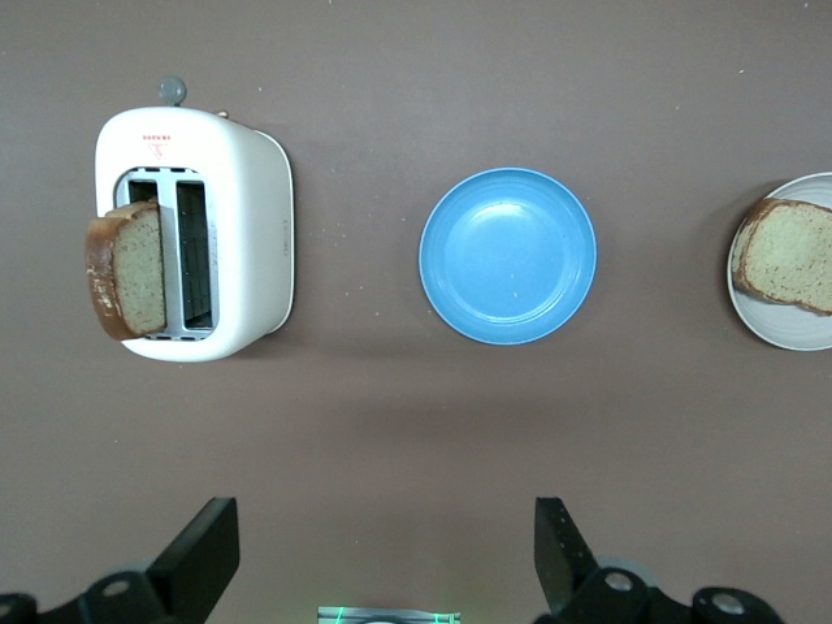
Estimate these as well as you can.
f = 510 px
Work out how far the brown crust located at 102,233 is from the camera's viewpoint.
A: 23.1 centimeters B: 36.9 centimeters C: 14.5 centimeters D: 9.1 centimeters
B

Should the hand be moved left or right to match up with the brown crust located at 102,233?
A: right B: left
B

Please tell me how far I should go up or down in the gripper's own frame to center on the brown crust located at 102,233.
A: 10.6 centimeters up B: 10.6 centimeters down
A

